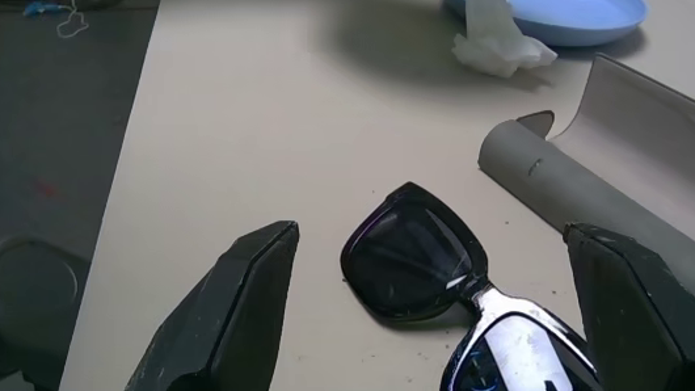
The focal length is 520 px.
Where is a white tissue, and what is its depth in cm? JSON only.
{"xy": [493, 47], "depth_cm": 36.3}
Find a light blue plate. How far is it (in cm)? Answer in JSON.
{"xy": [565, 5], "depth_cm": 48.5}
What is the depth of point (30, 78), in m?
1.693
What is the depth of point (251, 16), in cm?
40.5
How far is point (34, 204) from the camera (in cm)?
125.1
